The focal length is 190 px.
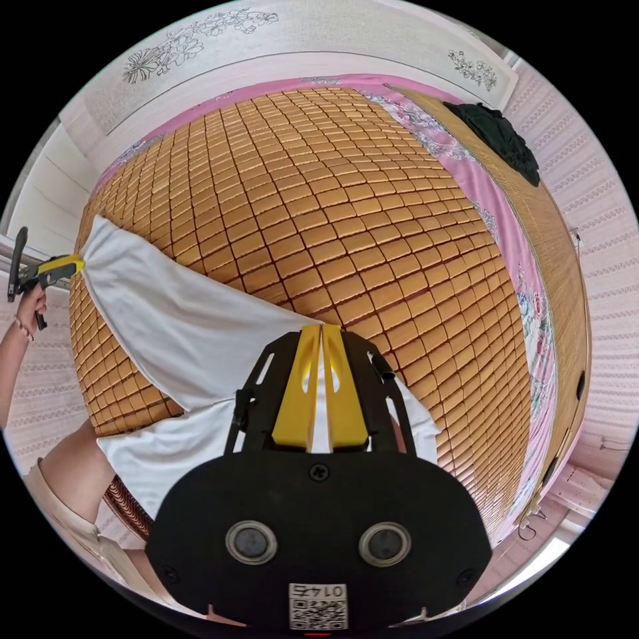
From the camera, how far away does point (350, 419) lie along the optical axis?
0.063 meters

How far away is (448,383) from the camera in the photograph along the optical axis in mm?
215

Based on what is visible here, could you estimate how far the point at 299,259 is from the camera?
0.208m

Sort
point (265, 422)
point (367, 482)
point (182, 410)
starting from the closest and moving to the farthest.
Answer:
point (367, 482) → point (265, 422) → point (182, 410)

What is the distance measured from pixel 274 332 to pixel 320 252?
0.346 feet

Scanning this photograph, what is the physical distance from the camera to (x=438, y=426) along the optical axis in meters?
0.207

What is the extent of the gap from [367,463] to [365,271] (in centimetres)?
19.9

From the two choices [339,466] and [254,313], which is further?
[254,313]

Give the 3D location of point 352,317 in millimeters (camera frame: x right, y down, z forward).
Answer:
(35, -9, 206)

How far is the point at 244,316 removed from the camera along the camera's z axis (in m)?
0.194

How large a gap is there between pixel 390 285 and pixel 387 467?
0.666 ft

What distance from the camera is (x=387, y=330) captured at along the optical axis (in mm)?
210

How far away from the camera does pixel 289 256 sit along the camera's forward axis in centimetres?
20.9

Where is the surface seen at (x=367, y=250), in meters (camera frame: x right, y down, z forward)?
(0.057, -0.091, 0.214)

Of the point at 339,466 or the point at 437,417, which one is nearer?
the point at 339,466

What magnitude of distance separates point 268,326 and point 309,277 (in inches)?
2.82

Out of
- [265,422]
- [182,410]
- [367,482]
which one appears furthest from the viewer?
[182,410]

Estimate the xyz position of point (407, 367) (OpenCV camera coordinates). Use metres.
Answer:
(0.105, 0.051, 0.209)

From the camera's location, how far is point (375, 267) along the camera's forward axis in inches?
8.36

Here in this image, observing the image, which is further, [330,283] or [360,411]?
[330,283]

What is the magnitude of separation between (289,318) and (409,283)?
154 mm

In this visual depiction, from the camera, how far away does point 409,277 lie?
21.8 centimetres

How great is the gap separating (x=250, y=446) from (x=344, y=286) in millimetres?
184
